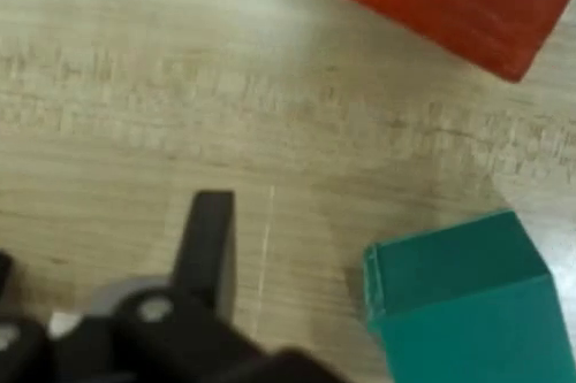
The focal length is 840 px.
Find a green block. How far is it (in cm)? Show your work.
Pixel: (468, 329)
Opposite edges: (386, 355), (560, 310)
Apparent size = sqrt((560 - 386)^2 + (355 - 310)^2) = 180 px
Actual size ≈ 4.2 cm
Distance = focal length * actual size / apparent size = 840 * 4.2 / 180 = 19.6 cm
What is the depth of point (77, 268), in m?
0.257
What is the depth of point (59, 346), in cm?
11.3
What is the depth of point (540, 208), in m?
0.247
